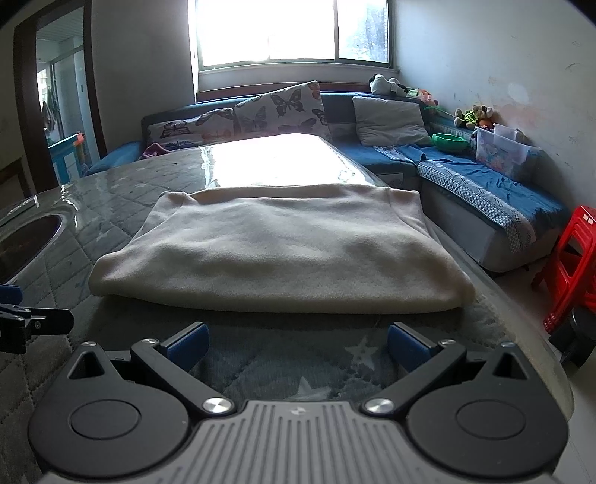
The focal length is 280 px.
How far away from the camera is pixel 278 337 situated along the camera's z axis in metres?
0.157

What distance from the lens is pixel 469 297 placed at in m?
0.147

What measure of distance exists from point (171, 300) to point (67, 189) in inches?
23.46

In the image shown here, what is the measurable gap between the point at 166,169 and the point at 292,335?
0.448 metres

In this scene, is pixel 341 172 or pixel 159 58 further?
pixel 159 58

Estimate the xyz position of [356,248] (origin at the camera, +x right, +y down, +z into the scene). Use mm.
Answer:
(37, -6, 179)

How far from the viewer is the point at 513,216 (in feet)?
3.103

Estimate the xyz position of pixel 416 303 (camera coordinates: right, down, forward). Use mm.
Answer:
(69, 27, 150)

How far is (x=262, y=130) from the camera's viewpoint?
1.707 m

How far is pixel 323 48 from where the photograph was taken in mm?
2236

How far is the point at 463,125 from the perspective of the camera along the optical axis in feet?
5.498

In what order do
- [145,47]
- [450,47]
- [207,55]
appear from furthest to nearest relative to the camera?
[207,55] > [450,47] > [145,47]

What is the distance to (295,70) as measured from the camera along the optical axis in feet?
7.328

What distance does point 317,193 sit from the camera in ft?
0.830

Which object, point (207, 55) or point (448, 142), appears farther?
point (207, 55)

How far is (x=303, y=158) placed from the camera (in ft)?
1.491

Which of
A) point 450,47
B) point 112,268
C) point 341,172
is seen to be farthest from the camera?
point 450,47

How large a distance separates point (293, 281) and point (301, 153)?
1.243ft

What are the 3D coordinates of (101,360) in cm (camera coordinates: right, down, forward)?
(-5.9, 3.1, 6.2)

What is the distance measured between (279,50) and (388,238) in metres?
2.850

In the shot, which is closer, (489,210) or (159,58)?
(489,210)

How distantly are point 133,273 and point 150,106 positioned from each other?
2.060 m

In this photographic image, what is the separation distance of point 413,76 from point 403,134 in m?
1.104
